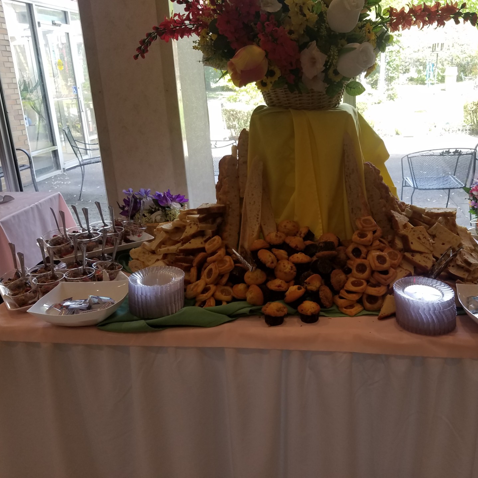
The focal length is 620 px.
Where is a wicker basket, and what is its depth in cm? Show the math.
Location: (301, 99)
Edges: (262, 95), (341, 101)
Apparent size = √((341 - 262)² + (101 - 95)²) = 79 px
Real size ≈ 25.2 cm
Depth = focal length · real size / apparent size = 620 · 25.2 / 79 = 197.8 cm
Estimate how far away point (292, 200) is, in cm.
199.2
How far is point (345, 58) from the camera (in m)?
1.803
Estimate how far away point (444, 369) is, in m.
1.682
